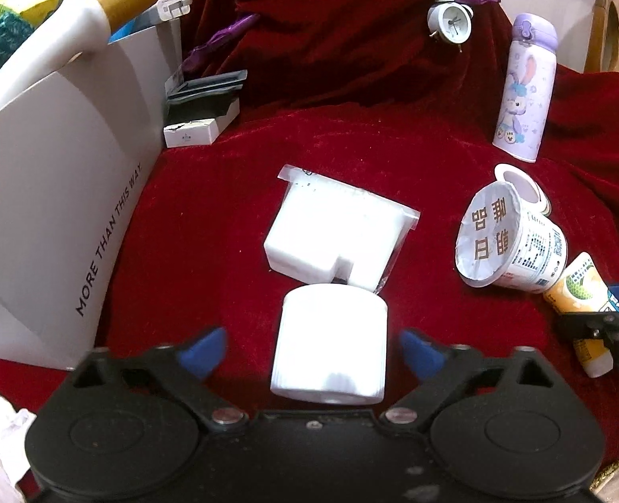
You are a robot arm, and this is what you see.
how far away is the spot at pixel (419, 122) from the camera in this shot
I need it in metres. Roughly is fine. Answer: 0.30
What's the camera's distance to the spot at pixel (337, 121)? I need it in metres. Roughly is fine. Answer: 0.28
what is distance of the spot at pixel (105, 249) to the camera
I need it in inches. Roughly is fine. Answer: 6
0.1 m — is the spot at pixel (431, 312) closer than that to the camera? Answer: nope
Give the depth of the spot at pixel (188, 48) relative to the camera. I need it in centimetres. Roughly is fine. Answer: 26
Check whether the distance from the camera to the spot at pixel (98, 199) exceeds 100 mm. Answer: yep
